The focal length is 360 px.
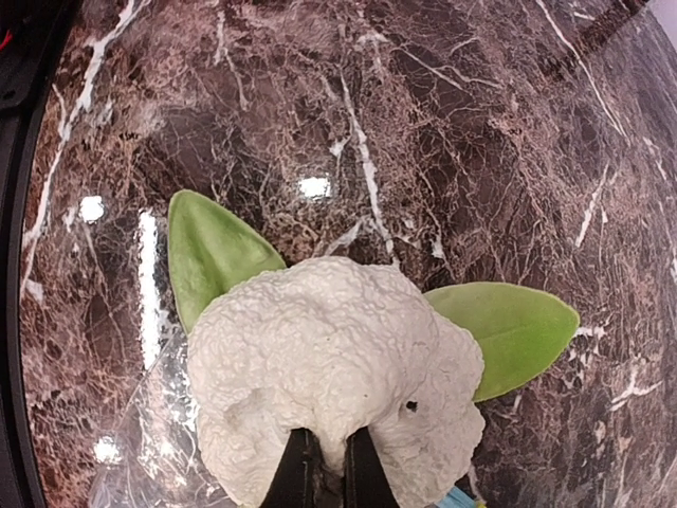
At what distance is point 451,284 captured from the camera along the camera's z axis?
173 millimetres

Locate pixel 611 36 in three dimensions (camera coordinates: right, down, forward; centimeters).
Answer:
(30.3, -23.3, 25.5)

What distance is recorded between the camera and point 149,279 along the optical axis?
0.152 m

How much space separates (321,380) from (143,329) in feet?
0.338

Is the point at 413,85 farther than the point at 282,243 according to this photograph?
Yes

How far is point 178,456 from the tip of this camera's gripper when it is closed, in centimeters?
9.1

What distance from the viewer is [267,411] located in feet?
0.293

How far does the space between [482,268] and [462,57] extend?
0.141 m

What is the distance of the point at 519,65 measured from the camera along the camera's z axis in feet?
0.701

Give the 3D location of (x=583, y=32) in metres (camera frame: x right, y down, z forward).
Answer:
(0.246, -0.215, 0.244)

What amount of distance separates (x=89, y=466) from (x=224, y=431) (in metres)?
0.109

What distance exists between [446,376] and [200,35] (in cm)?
21.7

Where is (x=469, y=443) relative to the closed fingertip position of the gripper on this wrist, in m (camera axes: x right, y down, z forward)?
(0.045, 0.008, 0.006)

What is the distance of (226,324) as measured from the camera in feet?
0.310

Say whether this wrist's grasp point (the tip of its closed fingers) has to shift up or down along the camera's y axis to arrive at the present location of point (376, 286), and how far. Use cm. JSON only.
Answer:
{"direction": "up", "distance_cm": 4.3}

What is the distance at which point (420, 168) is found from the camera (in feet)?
0.598

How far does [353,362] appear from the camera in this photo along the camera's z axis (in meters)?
0.087

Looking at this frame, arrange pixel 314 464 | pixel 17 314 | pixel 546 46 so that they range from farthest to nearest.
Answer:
pixel 546 46
pixel 17 314
pixel 314 464

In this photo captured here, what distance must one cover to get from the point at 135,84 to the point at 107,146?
4.1 cm

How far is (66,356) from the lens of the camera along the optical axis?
0.454 feet

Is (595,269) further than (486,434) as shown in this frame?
Yes

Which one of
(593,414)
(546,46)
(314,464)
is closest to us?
(314,464)

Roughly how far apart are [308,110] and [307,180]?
0.133 feet

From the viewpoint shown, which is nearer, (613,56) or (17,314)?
(17,314)

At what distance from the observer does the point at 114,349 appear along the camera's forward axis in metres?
0.143

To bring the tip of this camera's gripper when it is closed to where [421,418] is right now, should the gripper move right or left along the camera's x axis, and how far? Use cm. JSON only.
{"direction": "right", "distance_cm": 2.6}

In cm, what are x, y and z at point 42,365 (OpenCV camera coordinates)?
(-14.1, 5.5, 13.5)
